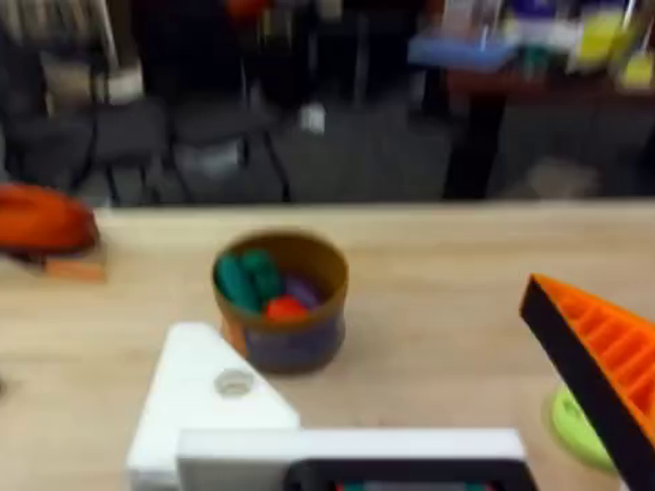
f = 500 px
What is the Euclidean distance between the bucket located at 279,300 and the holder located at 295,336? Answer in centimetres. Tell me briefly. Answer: ~5.7 centimeters
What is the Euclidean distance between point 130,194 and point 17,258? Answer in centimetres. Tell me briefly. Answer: ~181.7 centimeters
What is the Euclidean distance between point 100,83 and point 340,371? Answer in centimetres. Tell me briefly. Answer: ~326.7 centimeters
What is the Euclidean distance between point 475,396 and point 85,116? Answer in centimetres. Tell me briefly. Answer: ~145.4 centimeters
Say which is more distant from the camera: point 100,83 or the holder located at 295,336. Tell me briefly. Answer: That would be point 100,83.
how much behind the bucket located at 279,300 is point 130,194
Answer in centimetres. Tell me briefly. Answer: Point 130,194 is 184.1 centimeters farther back.
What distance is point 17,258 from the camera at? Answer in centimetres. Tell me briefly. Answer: Close to 63.2 centimeters.
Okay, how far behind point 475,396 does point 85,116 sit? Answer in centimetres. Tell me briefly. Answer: Point 85,116 sits 100.5 centimeters further back.
